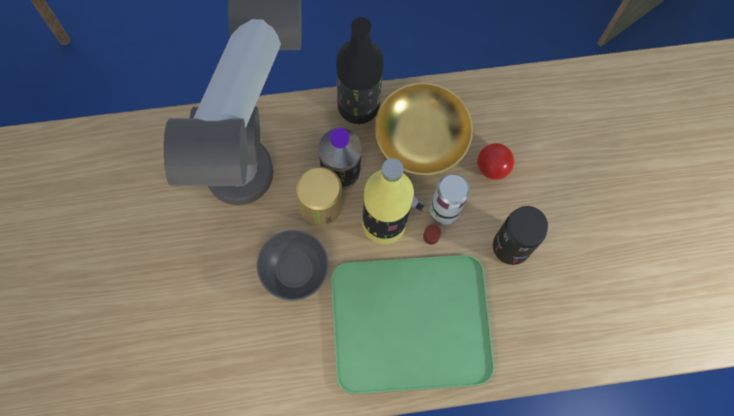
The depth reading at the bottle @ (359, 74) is 1.40 metres.
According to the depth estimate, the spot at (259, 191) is 1.52 metres from the camera.
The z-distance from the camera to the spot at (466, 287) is 1.51 metres.
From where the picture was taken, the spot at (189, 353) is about 1.48 metres away.
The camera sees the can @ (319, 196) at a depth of 1.44 metres.
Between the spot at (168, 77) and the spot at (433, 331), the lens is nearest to the spot at (433, 331).
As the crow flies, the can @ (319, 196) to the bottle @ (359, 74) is 0.21 metres.
